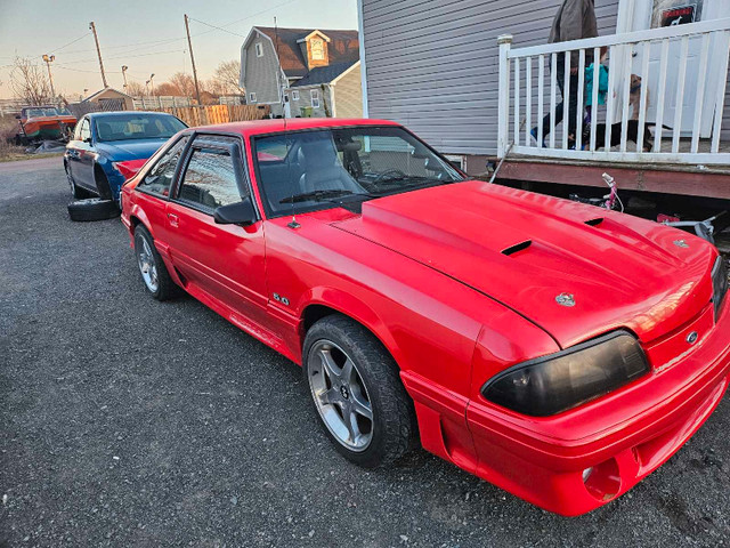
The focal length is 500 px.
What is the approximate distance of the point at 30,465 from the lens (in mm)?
2516

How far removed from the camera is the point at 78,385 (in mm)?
3246

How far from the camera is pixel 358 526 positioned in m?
2.05

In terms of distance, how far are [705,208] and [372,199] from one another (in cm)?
367

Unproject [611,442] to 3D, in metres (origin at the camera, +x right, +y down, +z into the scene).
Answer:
(0.79, 0.54, 1.61)

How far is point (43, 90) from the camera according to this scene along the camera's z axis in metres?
34.8

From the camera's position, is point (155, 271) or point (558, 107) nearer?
point (155, 271)

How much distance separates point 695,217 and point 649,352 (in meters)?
3.70

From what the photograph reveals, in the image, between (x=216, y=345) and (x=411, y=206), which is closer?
(x=411, y=206)

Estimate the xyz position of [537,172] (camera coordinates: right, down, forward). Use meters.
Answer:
(1.74, -1.02, 5.05)

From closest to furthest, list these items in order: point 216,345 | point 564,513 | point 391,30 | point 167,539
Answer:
point 564,513, point 167,539, point 216,345, point 391,30

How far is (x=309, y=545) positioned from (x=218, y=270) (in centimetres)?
185

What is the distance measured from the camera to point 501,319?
1721 millimetres

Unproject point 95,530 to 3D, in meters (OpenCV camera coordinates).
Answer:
(-1.13, 1.07, 2.10)

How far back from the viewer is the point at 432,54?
26.5 feet

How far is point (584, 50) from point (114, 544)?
497 cm

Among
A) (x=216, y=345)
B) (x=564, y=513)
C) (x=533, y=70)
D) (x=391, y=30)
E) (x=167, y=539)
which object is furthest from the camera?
(x=391, y=30)

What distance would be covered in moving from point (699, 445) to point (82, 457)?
304 cm

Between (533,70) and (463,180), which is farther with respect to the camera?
(533,70)

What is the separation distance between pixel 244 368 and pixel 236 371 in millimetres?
60

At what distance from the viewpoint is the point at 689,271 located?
2096mm

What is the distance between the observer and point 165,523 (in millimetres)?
2117

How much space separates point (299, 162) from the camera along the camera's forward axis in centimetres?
304
